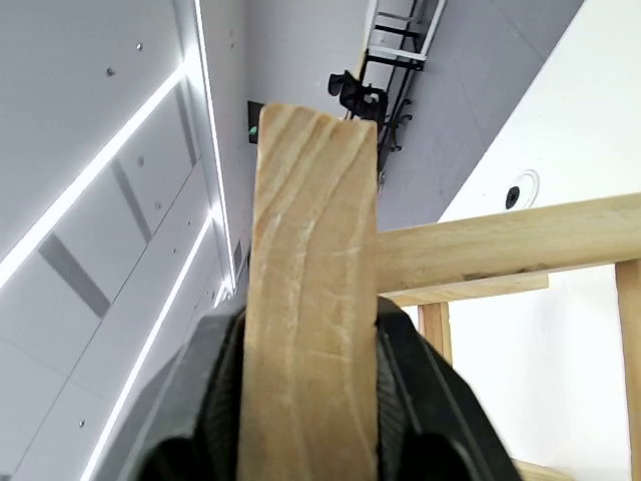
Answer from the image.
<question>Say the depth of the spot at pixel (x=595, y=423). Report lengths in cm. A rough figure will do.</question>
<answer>About 24 cm.</answer>
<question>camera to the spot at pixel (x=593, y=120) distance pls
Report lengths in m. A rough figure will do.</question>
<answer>Its depth is about 0.30 m.</answer>
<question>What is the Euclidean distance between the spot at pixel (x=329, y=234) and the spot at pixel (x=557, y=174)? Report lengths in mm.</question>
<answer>That's roughly 385 mm.</answer>
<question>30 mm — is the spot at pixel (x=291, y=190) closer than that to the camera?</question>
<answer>no</answer>
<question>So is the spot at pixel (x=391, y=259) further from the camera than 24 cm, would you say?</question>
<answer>no</answer>
